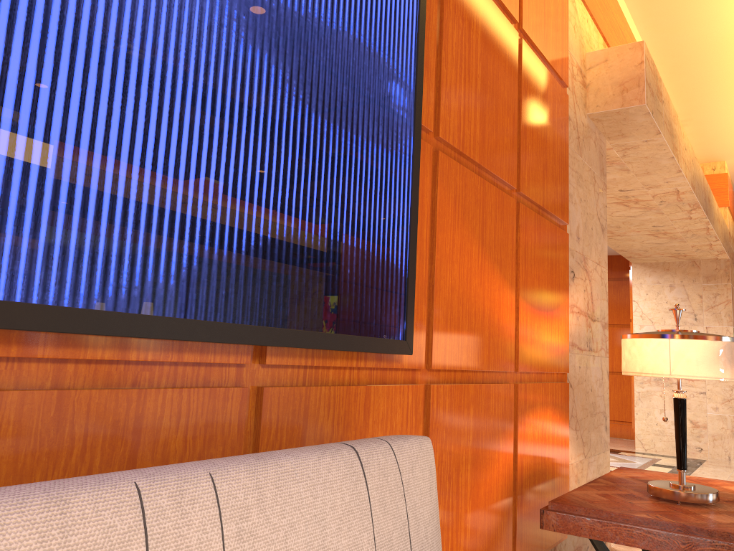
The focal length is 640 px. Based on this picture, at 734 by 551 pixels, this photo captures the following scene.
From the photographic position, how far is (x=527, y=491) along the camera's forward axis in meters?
2.75

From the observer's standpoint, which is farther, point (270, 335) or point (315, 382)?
point (315, 382)

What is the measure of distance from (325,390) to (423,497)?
1.17ft

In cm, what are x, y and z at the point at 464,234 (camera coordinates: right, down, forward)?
(36, -6, 235)

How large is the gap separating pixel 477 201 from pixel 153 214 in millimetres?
1563

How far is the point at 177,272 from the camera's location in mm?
1174

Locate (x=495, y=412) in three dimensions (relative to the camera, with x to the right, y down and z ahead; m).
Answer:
(0.51, 0.64, 2.51)

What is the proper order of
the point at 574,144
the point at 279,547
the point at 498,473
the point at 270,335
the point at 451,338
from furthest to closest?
the point at 574,144 → the point at 498,473 → the point at 451,338 → the point at 270,335 → the point at 279,547

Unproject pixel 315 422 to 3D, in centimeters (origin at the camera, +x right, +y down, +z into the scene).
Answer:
(-13, 43, 157)

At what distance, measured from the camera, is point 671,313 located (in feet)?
30.3

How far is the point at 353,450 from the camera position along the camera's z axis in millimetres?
1290

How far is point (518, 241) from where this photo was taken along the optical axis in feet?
9.32

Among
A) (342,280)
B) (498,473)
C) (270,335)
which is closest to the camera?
(270,335)

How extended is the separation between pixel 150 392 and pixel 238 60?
0.69m

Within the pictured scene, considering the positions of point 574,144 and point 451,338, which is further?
point 574,144

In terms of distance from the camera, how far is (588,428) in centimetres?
378

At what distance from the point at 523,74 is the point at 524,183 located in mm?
521

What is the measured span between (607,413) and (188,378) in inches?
141

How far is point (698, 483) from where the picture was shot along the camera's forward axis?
304cm

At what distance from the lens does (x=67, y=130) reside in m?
1.01

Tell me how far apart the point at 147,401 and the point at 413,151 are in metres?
1.11

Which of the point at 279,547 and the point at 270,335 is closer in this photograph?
the point at 279,547

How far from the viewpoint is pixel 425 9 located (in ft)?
6.72
